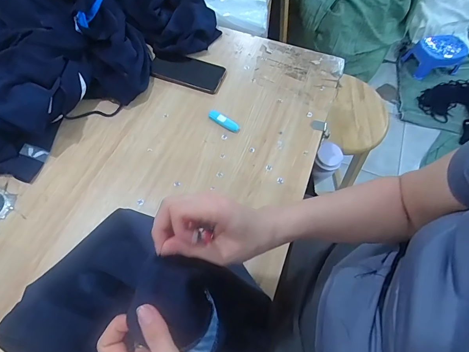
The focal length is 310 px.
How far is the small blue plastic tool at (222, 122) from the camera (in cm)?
61.8
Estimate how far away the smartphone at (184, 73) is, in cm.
68.1
